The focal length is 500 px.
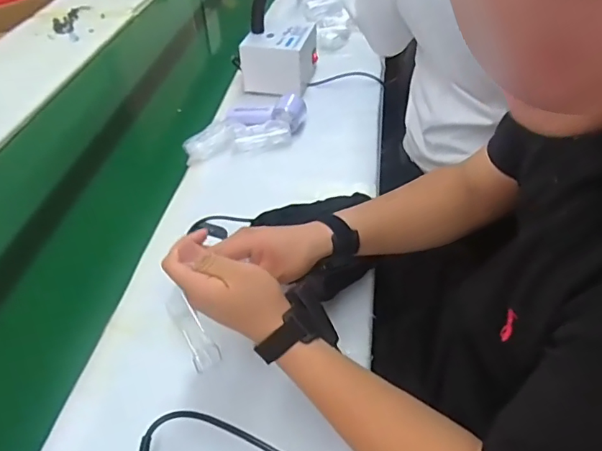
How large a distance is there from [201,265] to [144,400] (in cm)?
25.7

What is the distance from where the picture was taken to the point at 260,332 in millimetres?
458

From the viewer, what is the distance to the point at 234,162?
2.978ft

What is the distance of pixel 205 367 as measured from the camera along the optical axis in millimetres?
584

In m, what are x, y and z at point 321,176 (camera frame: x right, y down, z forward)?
(0.037, -0.086, 0.883)

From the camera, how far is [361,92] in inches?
42.54

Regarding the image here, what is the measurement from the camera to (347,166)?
0.892 metres

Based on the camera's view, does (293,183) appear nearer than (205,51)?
Yes

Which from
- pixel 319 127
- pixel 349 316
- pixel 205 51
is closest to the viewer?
pixel 349 316

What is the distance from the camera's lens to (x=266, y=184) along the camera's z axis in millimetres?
869

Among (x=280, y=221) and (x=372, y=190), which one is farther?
(x=372, y=190)

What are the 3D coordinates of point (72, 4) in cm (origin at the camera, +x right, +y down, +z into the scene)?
(-75.9, -73.3, 166.6)

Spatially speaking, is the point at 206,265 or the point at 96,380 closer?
the point at 206,265

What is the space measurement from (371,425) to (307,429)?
115mm

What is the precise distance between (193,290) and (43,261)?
519 millimetres

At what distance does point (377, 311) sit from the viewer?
25.76 inches

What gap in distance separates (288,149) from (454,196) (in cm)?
38.8

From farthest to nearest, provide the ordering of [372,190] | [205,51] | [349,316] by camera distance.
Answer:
1. [205,51]
2. [372,190]
3. [349,316]

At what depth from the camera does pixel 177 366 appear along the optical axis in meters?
0.637

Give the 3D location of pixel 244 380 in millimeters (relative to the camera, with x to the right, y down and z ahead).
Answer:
(-63, 175, 570)

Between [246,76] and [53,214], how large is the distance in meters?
0.476

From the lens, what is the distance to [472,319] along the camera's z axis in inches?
18.58

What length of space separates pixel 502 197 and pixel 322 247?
9.10 inches
